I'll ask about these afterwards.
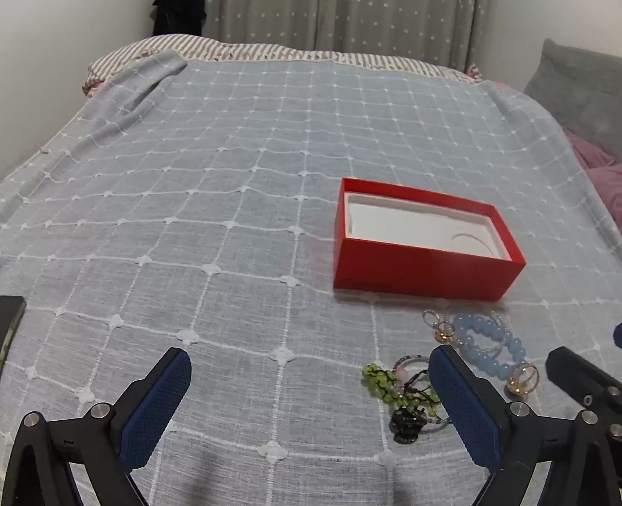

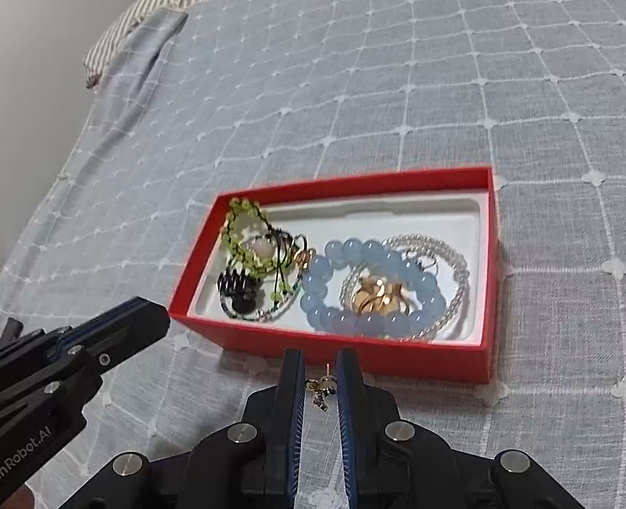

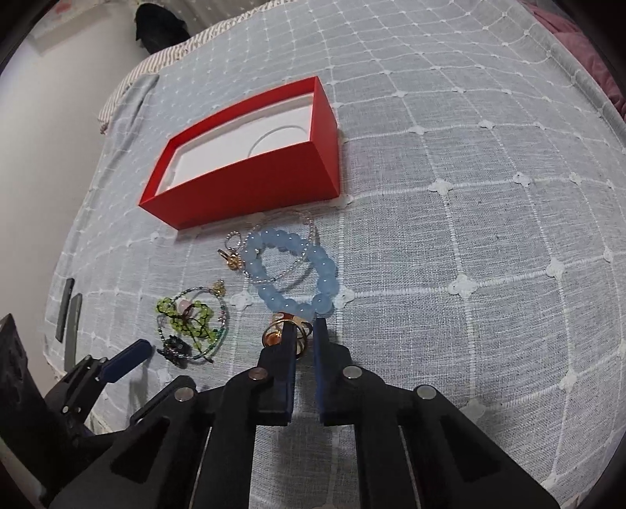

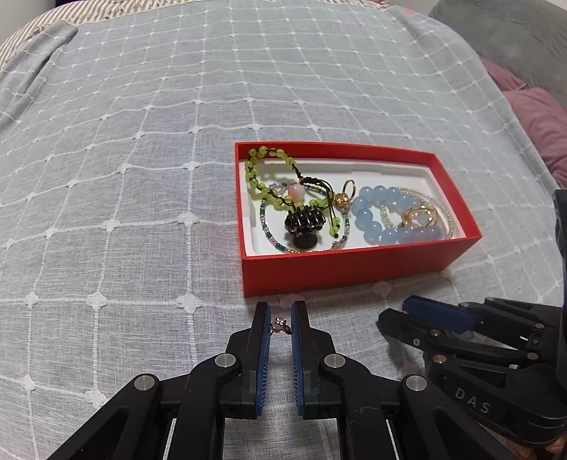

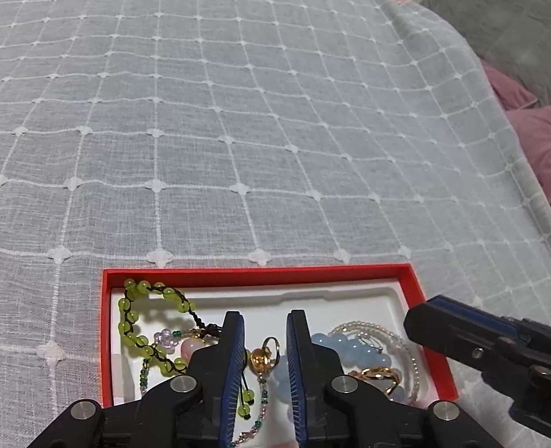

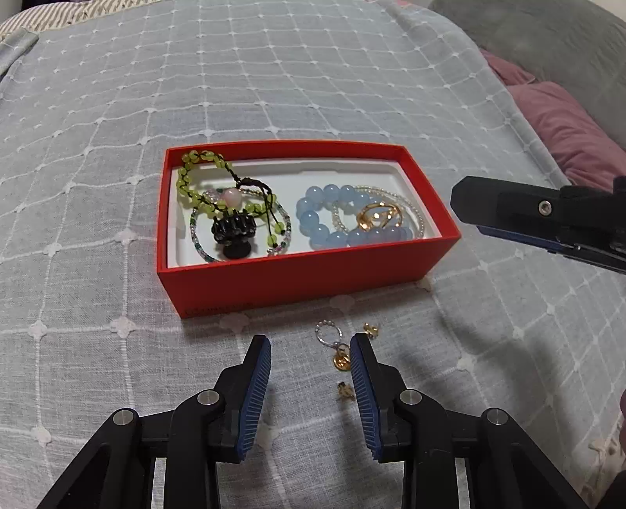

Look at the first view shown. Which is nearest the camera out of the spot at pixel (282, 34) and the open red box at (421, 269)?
The open red box at (421, 269), I think.
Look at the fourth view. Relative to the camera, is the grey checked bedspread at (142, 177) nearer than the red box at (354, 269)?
Nope.
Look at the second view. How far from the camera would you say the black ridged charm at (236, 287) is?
20.9 cm or so.
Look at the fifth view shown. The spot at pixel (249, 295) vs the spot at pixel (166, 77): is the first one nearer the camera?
Yep.
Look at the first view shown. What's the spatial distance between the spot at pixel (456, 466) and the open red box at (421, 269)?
15.9 cm or so.
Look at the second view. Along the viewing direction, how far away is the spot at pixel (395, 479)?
Close to 6.6 cm.
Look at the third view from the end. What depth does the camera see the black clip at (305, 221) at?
15.3 cm from the camera.
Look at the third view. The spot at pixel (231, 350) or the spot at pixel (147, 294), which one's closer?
The spot at pixel (231, 350) is in front.
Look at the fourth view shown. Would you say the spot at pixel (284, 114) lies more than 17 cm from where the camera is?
Yep.
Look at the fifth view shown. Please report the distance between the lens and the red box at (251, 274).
16.0 cm from the camera.
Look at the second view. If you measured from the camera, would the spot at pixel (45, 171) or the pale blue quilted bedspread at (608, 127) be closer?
The pale blue quilted bedspread at (608, 127) sits closer.
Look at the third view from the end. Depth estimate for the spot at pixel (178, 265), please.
That's 17.8 cm.
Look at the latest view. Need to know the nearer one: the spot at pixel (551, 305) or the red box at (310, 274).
The red box at (310, 274) is in front.
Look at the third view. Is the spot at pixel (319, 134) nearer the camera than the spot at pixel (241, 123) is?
Yep.
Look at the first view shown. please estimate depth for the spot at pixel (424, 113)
Close to 65.1 cm.
